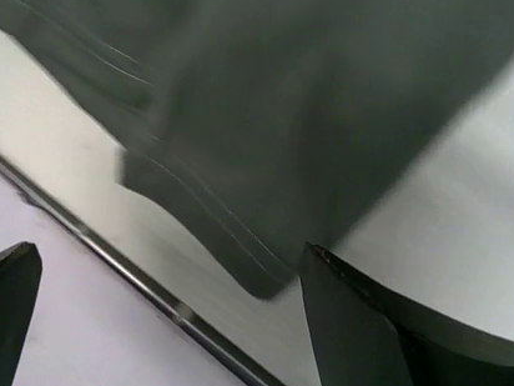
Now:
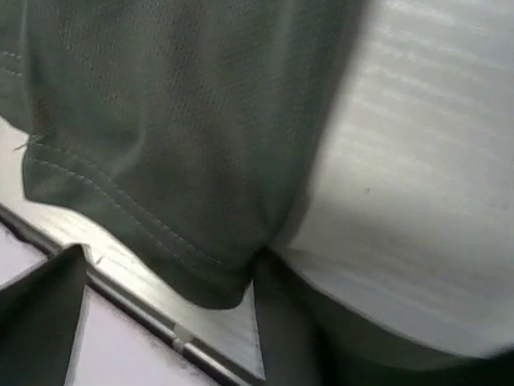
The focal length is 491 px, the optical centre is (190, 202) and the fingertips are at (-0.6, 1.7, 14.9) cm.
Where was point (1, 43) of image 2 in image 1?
[115, 40]
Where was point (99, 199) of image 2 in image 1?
[188, 199]
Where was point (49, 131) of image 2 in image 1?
[166, 136]
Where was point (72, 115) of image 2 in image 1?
[192, 130]
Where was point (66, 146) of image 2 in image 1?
[174, 150]
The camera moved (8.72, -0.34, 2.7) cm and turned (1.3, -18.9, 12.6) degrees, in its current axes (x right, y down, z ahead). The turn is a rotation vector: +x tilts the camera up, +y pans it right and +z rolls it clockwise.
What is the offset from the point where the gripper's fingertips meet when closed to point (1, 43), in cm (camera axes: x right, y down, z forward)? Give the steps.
In image 1: (115, 40)
Lens distortion: small
Without the rotation = (115, 40) rotated by (-1.3, 18.9, -12.6) degrees = (245, 56)
Disparity in x = 245 - 1 = 244 px
Pixels from centre = 245 - 190 = 55 px
Depth = (focal length · move right - pixels from centre · move ahead) / disparity = (491 · 8.72 - 55 · 2.7) / 244 = (4281.52 - 148.5) / 244 = 4133.02 / 244 = 16.9 cm
Right of the camera = (x - centre x) · depth / focal length = (1 - 190) · 16.9 / 491 = -6.5 cm
Down from the camera = (y - centre y) · depth / focal length = (43 - 202) · 16.9 / 491 = -5.5 cm
Offset = (right, down, depth) - fingertips = (-6.5, -5.5, 16.9) - (-0.6, 1.7, 14.9) = (-5.9, -7.2, 2.0) cm
Between the fingers? no
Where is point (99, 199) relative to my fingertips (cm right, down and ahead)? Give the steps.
In image 1: (188, 199)
Lens distortion: small
Without the rotation = (188, 199) rotated by (-1.3, 18.9, -12.6) degrees = (355, 192)
Disparity in x = 355 - 99 = 256 px
Pixels from centre = 355 - 190 = 165 px
Depth = (focal length · move right - pixels from centre · move ahead) / disparity = (491 · 8.72 - 165 · 2.7) / 256 = (4281.52 - 445.5) / 256 = 3836.02 / 256 = 15.0 cm
Right of the camera = (x - centre x) · depth / focal length = (99 - 190) · 15.0 / 491 = -2.8 cm
Down from the camera = (y - centre y) · depth / focal length = (199 - 202) · 15.0 / 491 = -0.1 cm
Offset = (right, down, depth) - fingertips = (-2.8, -0.1, 15.0) - (-0.6, 1.7, 14.9) = (-2.2, -1.8, 0.1) cm
Between the fingers? maybe
